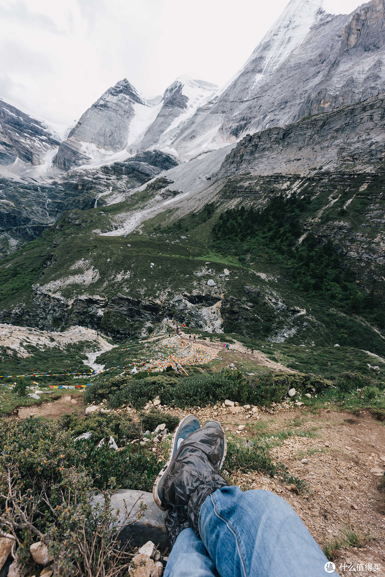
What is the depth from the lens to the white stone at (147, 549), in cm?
213.9
